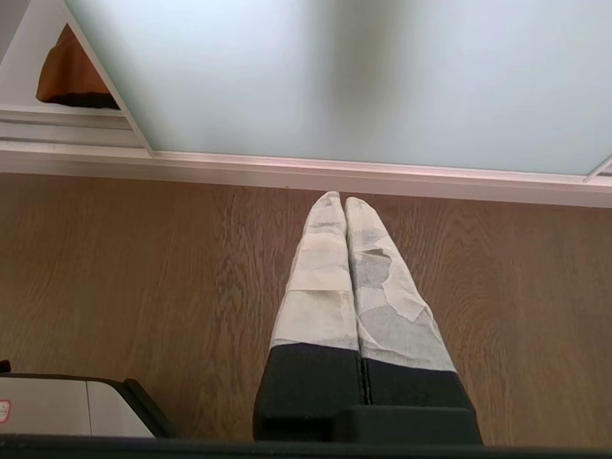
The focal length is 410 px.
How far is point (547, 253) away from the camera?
31.52 inches

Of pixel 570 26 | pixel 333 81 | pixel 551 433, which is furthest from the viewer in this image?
pixel 551 433

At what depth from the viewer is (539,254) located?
0.799 metres

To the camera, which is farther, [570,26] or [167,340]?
[167,340]

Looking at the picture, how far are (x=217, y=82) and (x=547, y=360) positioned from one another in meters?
0.730

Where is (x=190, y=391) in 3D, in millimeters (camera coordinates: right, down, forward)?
(-194, 272, 686)

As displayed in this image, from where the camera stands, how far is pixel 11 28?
86.4 cm

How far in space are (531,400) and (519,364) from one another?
0.060 metres

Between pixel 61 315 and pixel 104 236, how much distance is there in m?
0.162

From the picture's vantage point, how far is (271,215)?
0.814m

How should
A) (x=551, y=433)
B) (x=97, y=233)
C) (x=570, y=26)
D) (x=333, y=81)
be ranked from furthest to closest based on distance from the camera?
(x=97, y=233)
(x=551, y=433)
(x=333, y=81)
(x=570, y=26)

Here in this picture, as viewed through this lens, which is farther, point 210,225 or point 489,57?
point 210,225

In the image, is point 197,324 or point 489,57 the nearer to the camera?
point 489,57

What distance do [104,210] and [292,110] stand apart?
0.439 m

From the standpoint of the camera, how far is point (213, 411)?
0.675 metres

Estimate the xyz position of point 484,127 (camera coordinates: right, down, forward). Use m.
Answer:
(0.281, -0.160, 0.646)

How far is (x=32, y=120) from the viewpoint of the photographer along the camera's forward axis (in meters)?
0.803

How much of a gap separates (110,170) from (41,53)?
1.017ft

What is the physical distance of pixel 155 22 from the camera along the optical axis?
0.511 m

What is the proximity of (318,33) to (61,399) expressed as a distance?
52.1 cm

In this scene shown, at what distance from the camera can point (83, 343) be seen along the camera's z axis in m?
0.711

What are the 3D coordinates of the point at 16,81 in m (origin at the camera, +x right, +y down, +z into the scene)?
(-0.595, -0.305, 0.833)

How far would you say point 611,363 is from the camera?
28.81 inches
